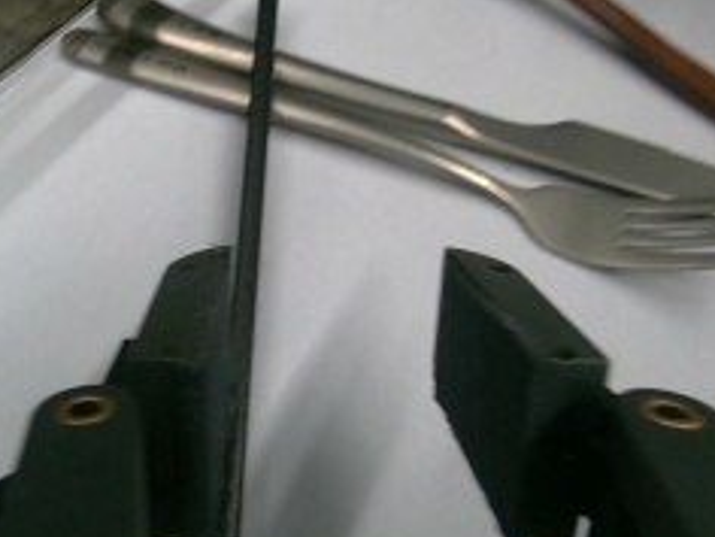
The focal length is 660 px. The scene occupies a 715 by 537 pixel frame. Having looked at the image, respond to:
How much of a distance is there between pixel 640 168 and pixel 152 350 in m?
0.151

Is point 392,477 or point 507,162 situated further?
point 507,162

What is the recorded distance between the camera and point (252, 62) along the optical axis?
0.180 metres

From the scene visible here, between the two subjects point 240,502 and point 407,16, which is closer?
point 240,502

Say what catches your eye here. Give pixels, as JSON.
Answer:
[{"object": "chopstick", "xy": [243, 292]}]

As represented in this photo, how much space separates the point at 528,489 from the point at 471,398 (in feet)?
0.050

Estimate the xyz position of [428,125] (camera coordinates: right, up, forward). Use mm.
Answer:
(18, 38, 179)

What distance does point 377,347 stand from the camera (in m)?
0.143

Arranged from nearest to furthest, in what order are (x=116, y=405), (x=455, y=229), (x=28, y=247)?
1. (x=116, y=405)
2. (x=28, y=247)
3. (x=455, y=229)

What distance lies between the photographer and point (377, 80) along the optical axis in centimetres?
19.3

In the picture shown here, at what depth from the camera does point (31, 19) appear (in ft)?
0.552

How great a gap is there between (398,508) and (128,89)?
4.99 inches

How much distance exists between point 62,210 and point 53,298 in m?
0.024

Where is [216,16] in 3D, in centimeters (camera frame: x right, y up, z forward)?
(-4.4, 7.8, 19.8)

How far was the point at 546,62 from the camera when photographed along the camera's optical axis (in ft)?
0.692

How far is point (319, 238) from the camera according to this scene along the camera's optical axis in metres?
0.157

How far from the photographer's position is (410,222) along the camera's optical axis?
16.4cm

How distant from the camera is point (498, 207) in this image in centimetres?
17.2
